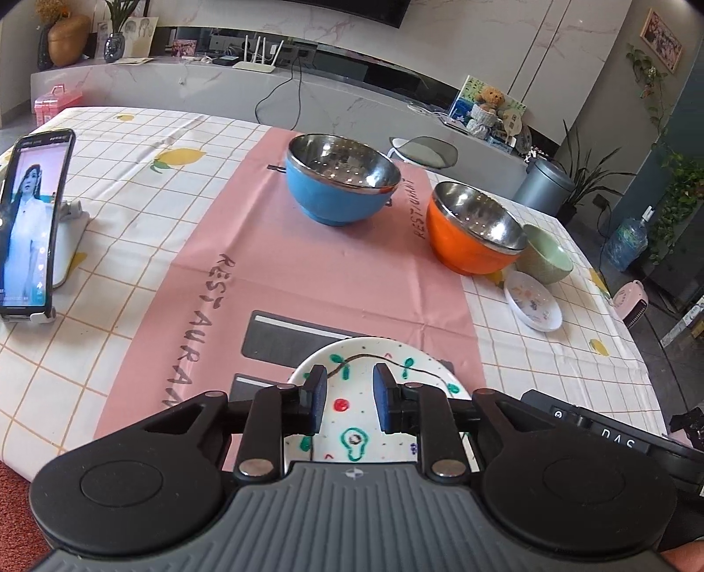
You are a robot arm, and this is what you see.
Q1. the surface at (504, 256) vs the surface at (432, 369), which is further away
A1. the surface at (504, 256)

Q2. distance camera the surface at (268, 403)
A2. 8.8 cm

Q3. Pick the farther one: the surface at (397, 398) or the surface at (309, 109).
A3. the surface at (309, 109)

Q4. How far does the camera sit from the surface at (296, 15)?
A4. 114.3 cm

